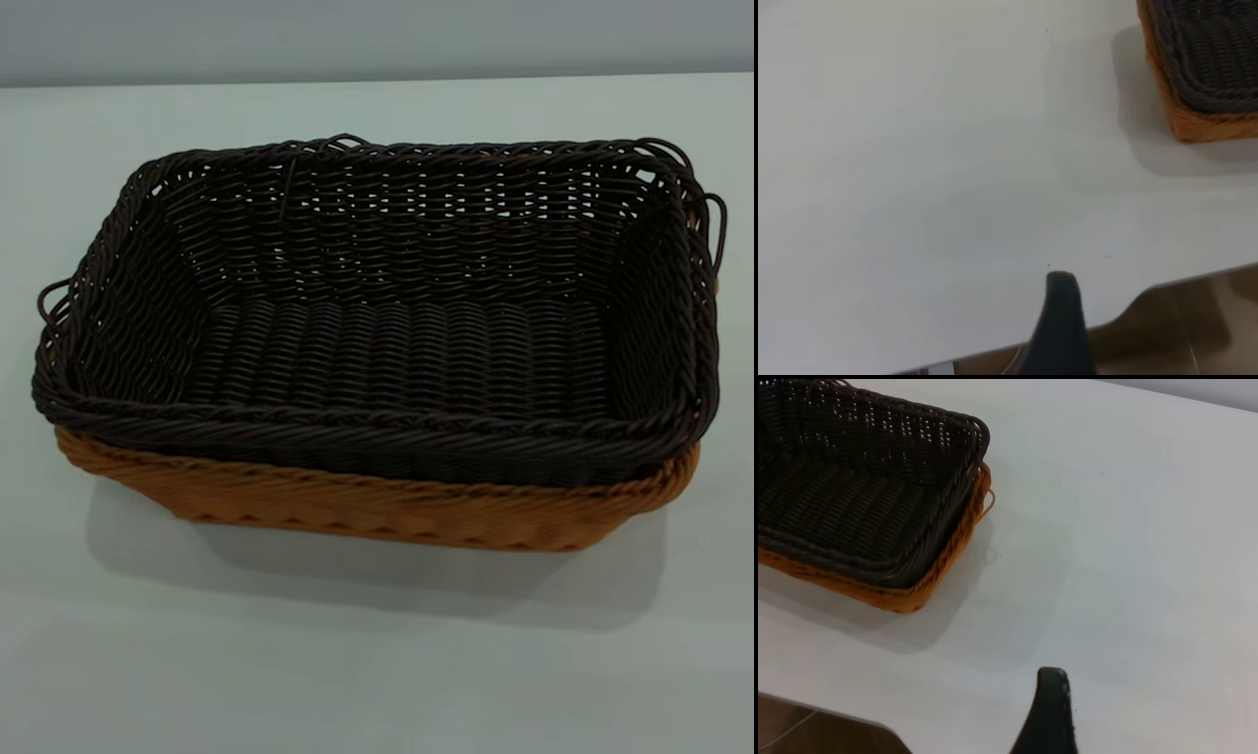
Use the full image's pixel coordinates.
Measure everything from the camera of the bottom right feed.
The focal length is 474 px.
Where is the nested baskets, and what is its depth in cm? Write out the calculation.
Pixel: (861, 505)
Opposite edges: (833, 590), (888, 396)
Size in the image = √((888 − 833)² + (590 − 396)²) = 202 px
Physical size ≈ 21.0 cm
Distance from the camera = focal length × physical size / size in the image = 474 × 21.0 / 202 = 49.3 cm
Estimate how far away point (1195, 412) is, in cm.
72.2
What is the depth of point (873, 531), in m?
0.52
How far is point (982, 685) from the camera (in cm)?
48.4
